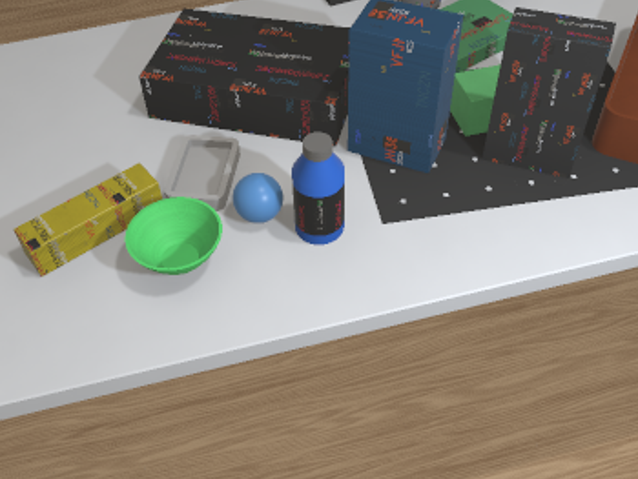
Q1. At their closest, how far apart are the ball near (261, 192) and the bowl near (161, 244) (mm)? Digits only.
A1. 29

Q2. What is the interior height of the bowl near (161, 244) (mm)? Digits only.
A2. 42

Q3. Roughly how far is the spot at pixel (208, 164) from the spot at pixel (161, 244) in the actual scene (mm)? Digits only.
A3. 134

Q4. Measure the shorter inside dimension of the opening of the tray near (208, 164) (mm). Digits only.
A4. 56

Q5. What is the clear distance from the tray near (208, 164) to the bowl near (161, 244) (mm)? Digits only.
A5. 32

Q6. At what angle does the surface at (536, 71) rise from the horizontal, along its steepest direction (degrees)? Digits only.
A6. 90

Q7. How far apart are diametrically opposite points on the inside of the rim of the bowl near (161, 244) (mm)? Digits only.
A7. 96

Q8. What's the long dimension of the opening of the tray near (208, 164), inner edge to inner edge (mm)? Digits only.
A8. 91

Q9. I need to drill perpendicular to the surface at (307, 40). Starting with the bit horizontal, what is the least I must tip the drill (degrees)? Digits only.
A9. 90

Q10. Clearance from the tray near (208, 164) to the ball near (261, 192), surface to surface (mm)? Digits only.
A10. 16

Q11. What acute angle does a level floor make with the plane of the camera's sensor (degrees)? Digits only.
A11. 40

